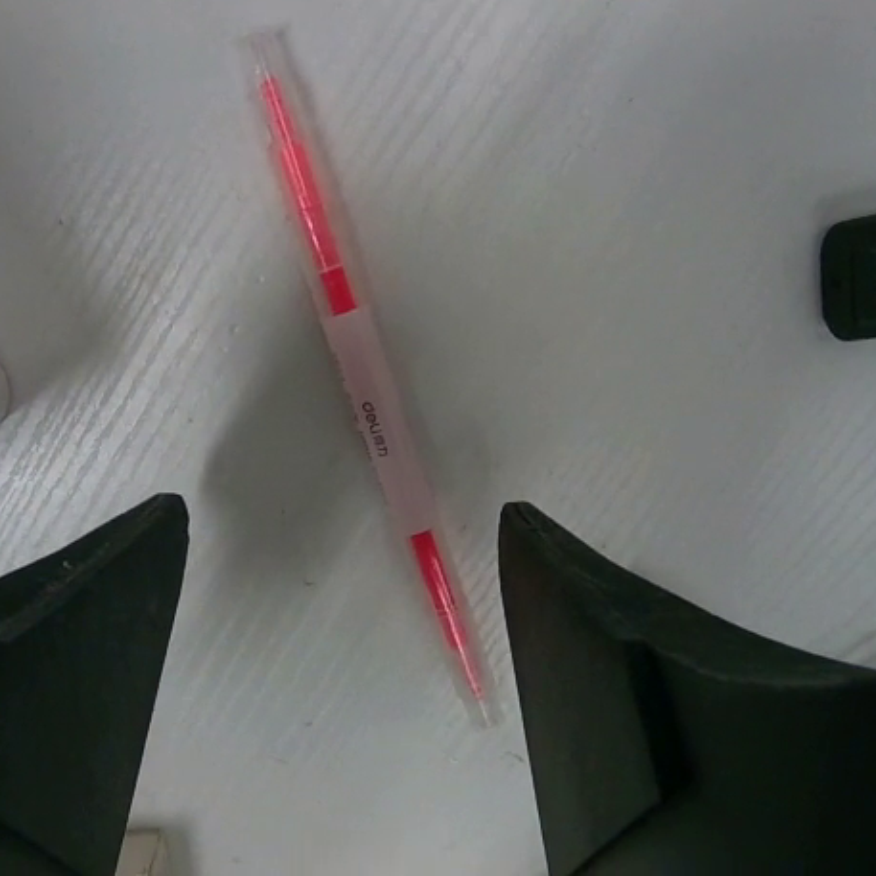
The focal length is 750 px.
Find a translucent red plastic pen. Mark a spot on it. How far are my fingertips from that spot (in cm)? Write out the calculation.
Where the fingertips would meet: at (338, 513), depth: about 14.9 cm
Translucent red plastic pen: at (328, 253), depth: about 14.5 cm
Ahead = object depth - fingertip depth = 14.5 - 14.9 = -0.4 cm
Right of the fingertips: about -0.2 cm
Down from the fingertips: about -5.1 cm
Straight-line distance = sqrt(ahead^2 + right^2 + down^2) = sqrt((-0.4)^2 + (-0.2)^2 + (-5.1)^2) = 5.1 cm
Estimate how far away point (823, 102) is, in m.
0.140
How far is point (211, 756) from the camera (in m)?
0.176
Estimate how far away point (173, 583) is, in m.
0.142
